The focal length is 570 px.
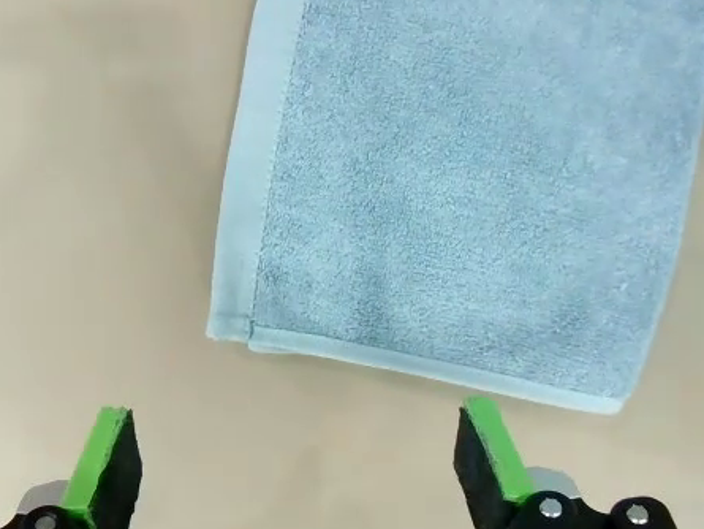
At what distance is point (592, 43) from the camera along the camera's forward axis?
0.198 metres

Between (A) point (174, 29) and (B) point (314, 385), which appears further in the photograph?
(B) point (314, 385)

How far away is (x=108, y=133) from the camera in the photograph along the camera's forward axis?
20.9 centimetres

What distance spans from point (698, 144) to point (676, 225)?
0.035m

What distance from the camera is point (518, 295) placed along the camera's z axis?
0.722 ft

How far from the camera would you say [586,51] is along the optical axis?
198 mm

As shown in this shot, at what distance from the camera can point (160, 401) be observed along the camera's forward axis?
0.234 metres

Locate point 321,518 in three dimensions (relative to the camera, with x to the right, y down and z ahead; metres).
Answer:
(-0.012, 0.116, 0.245)

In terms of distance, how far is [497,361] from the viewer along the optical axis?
0.226 meters

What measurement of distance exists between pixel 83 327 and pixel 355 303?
11.7cm

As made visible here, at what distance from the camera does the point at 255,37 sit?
0.656 ft

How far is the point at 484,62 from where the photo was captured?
0.658 feet

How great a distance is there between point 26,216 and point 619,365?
261 mm

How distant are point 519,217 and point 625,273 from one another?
5.3cm

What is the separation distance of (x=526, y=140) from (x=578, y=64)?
0.122ft

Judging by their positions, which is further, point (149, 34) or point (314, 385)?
point (314, 385)

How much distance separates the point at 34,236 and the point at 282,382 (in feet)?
0.404

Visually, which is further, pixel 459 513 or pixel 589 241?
pixel 459 513

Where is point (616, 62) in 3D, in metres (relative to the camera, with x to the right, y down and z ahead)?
(0.104, -0.077, 0.199)

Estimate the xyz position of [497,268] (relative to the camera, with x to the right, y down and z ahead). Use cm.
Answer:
(5.6, 0.2, 21.8)

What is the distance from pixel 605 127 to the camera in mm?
205
